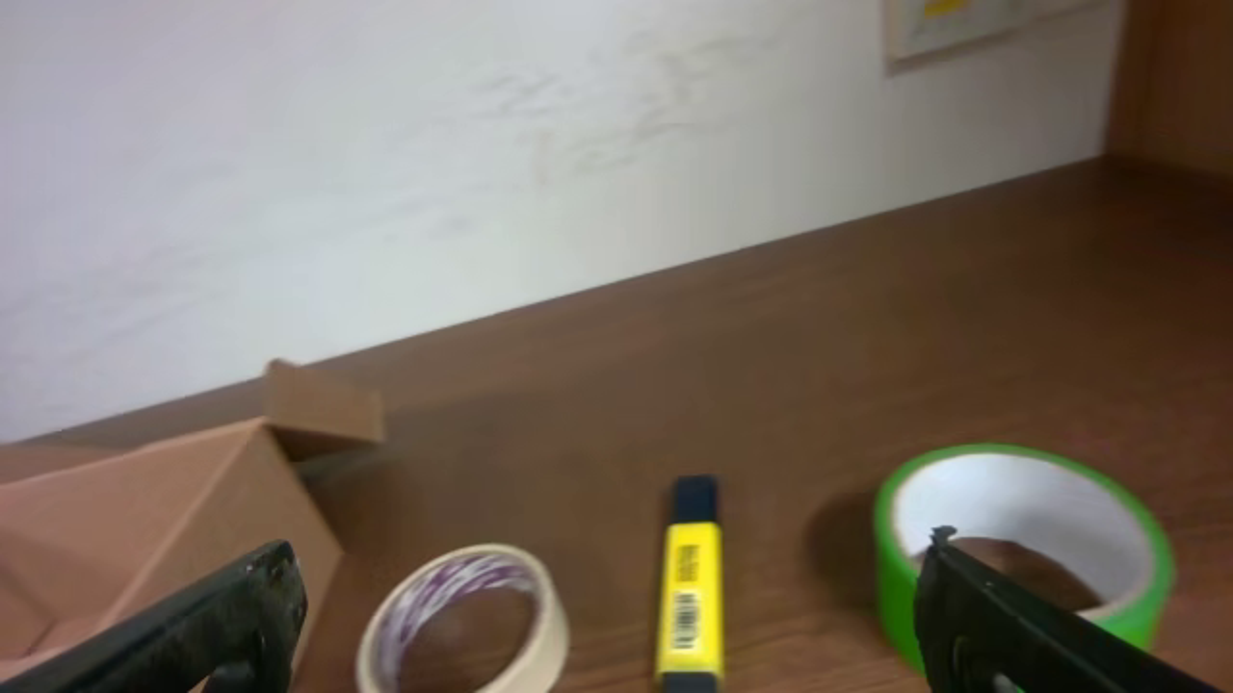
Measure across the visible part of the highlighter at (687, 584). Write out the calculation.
Real span ≈ 2.5 cm
Edges: (663, 584), (721, 584)
Span in pixels = 721 - 663 = 58 px
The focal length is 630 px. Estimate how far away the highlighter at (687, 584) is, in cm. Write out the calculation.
Depth = focal length × real span / span in pixels = 630 × 2.5 / 58 = 27.2 cm
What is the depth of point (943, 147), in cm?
60.6
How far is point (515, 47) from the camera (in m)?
0.525
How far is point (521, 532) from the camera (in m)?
0.353
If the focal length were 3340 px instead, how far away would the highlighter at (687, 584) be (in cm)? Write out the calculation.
Depth = focal length × real span / span in pixels = 3340 × 2.5 / 58 = 144.0 cm
